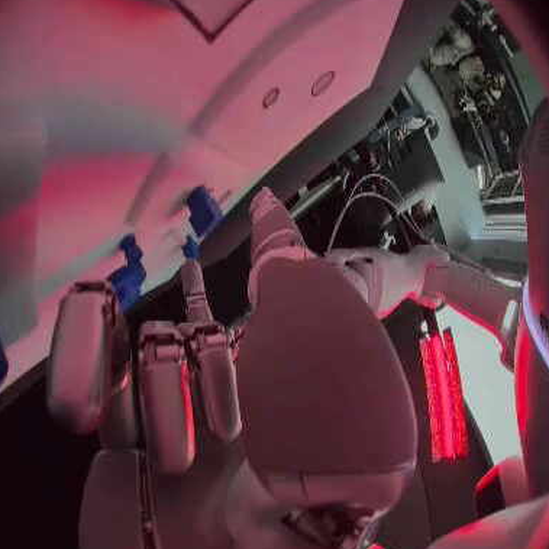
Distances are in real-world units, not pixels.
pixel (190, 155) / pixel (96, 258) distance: 87 mm
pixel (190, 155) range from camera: 101 mm
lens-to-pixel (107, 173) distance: 63 mm
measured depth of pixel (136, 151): 70 mm
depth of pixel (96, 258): 98 mm
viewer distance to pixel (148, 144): 72 mm
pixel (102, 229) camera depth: 86 mm
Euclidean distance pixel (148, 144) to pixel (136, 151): 6 mm
